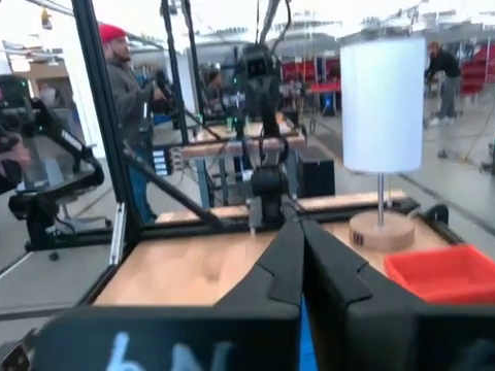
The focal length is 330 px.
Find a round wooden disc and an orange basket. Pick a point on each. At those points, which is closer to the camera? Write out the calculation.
Round wooden disc: at (388, 237), depth ≈ 70.3 cm
Orange basket: at (452, 276), depth ≈ 56.4 cm
Depths: 56.4 < 70.3
Answer: orange basket
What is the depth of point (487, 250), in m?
1.998
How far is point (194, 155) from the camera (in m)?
2.058
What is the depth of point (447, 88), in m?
4.572
